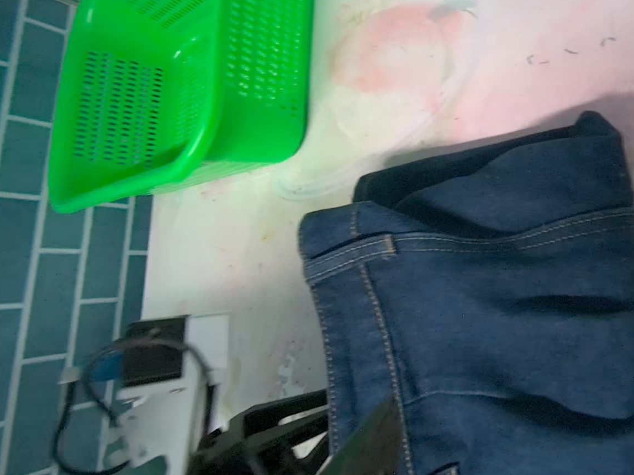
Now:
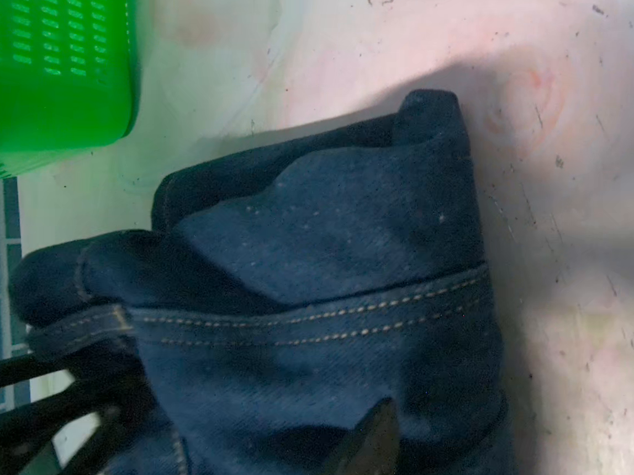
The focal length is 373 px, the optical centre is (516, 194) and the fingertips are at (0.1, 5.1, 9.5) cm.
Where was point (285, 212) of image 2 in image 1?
[523, 174]
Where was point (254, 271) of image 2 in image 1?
[490, 213]
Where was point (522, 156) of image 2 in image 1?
out of view
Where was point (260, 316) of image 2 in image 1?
[499, 238]
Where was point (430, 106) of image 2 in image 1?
[592, 121]
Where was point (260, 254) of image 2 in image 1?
[504, 200]
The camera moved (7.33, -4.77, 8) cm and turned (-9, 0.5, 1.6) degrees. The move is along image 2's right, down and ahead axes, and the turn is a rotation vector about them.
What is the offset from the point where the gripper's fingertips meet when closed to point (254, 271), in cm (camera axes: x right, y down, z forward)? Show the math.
Same point in image 1: (490, 213)
Lens distortion: small
Corrected for the turn = (490, 213) rotated by (9, -0.5, -1.6) degrees = (486, 155)
Disparity in x = 486 − 254 = 232 px
Pixels from centre = 486 − 516 = -30 px
Depth = (focal length × move right − pixels from centre × move ahead) / disparity = (373 × 7.33 − (-30) × 8) / 232 = (2734.09 − (-240)) / 232 = 2974.09 / 232 = 12.8 cm
Right of the camera ≈ -9.0 cm
Down from the camera ≈ 2.4 cm
Offset = (right, down, depth) − fingertips = (-9.0, 2.4, 12.8) − (0.1, 5.1, 9.5) = (-9.1, -2.7, 3.3) cm
Would closing now pinch that exact spot? no
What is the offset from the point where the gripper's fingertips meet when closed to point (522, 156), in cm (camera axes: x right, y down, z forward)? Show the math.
Same point in image 1: out of view, so can't triangulate
Depth ≈ 14.0 cm
Right of the camera = (x − centre x) × depth / focal length = (522 − 516) × 14.0 / 373 = 0.2 cm
Down from the camera = (y − centre y) × depth / focal length = (156 − 194) × 14.0 / 373 = -1.4 cm
Offset = (right, down, depth) − fingertips = (0.2, -1.4, 14.0) − (0.1, 5.1, 9.5) = (0.1, -6.5, 4.5) cm
Would closing now pinch that exact spot? no
